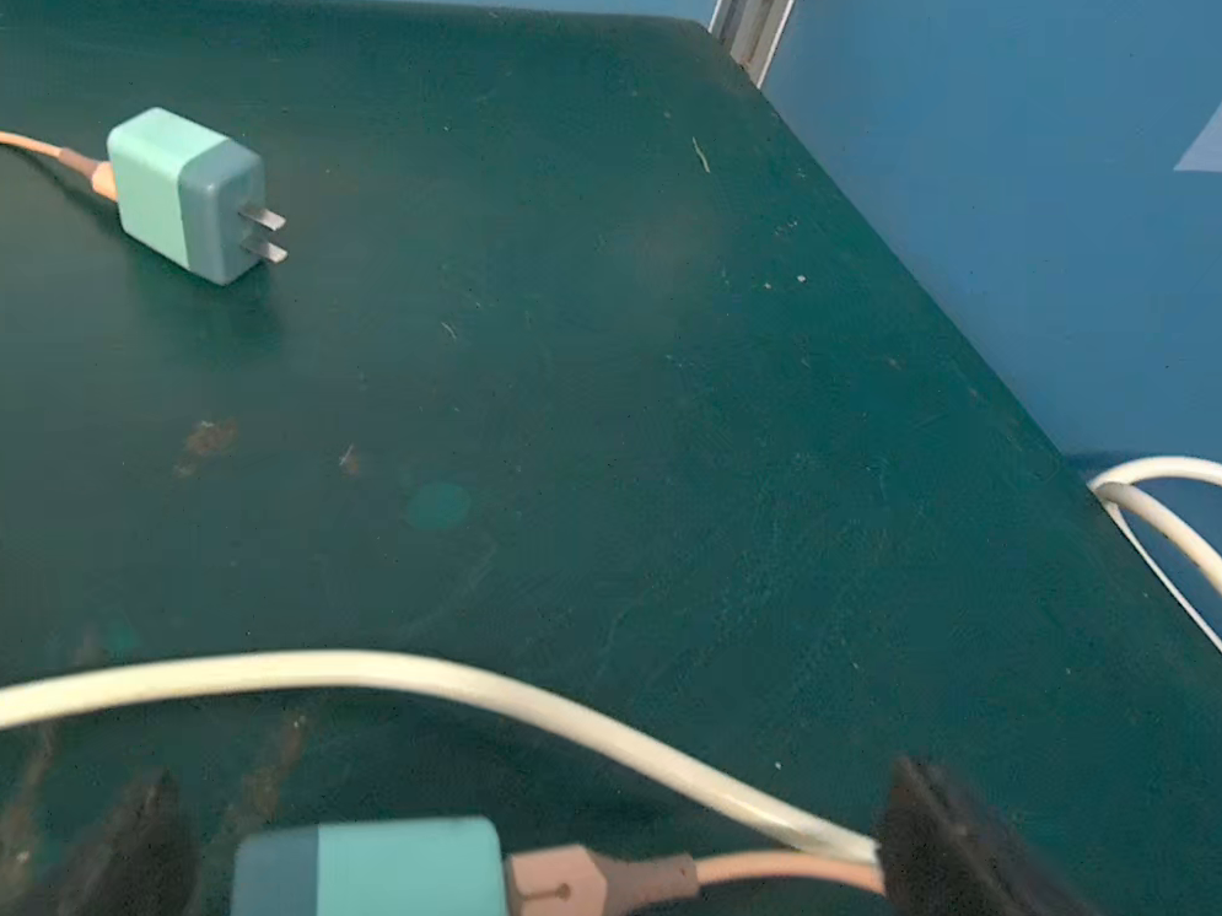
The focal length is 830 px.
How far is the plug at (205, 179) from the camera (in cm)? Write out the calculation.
Actual size ≈ 4.4 cm
Edges: (163, 255), (230, 138)
Apparent size = √((230 − 163)² + (255 − 138)²) = 135 px
Distance = focal length × actual size / apparent size = 830 × 4.4 / 135 = 27.1 cm
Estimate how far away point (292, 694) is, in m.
0.201
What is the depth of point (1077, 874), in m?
0.211
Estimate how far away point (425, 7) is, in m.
0.475
